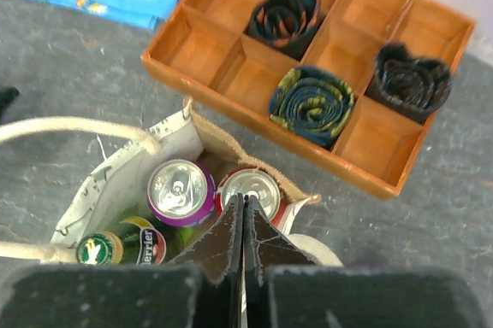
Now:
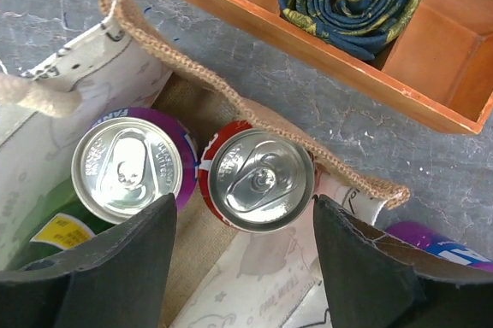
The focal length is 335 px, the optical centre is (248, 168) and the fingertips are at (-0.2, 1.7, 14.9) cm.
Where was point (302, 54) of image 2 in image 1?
[284, 143]
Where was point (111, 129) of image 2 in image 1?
[171, 166]
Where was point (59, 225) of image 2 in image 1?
[134, 218]
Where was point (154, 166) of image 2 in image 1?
[192, 188]
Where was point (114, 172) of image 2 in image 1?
[170, 188]
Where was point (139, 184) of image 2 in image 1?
[182, 197]
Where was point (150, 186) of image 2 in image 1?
[188, 199]
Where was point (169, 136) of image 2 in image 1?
[202, 171]
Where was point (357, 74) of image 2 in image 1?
[318, 155]
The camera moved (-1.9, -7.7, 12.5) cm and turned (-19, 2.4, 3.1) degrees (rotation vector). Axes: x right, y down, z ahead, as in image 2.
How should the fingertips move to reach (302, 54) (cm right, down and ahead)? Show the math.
In image 1: (284, 143)
Lens distortion: small
Without the rotation = (284, 143) rotated by (19, -2.4, -3.1) degrees = (268, 23)
Parallax in x = 268 − 302 = -34 px
Pixels from centre = 268 − 248 = 20 px
Depth = (focal length × move right − pixels from centre × move ahead) ÷ parallax = (335 × (-1.9) − 20 × 12.5) ÷ (-34) = (-636.5 − 250) ÷ (-34) = -886.5 ÷ (-34) = 26.1 cm
Right of the camera ≈ 4.3 cm
Down from the camera ≈ -9.0 cm
From the fingertips = (right, down, depth) − fingertips = (4.3, -9.0, 26.1) − (-0.2, 1.7, 14.9) = (4.5, -10.7, 11.2) cm
Between the fingers? no
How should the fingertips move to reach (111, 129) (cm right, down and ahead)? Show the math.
In image 1: (171, 166)
Lens distortion: small
Without the rotation = (171, 166) rotated by (19, -2.4, -3.1) degrees = (148, 55)
Parallax in y = 55 − 129 = -74 px
Pixels from centre = 55 − 168 = -113 px
Depth = (focal length × move down − pixels from centre × move ahead) ÷ parallax = (335 × (-7.7) − (-113) × 12.5) ÷ (-74) = (-2579.5 − (-1412.5)) ÷ (-74) = -1167 ÷ (-74) = 15.8 cm
Right of the camera = (x − centre x) × depth ÷ focal length = (111 − 248) × 15.8 ÷ 335 = -6.5 cm
Down from the camera = (y − centre y) × depth ÷ focal length = (129 − 168) × 15.8 ÷ 335 = -1.8 cm
From the fingertips = (right, down, depth) − fingertips = (-6.5, -1.8, 15.8) − (-0.2, 1.7, 14.9) = (-6.3, -3.5, 0.9) cm
Between the fingers? no
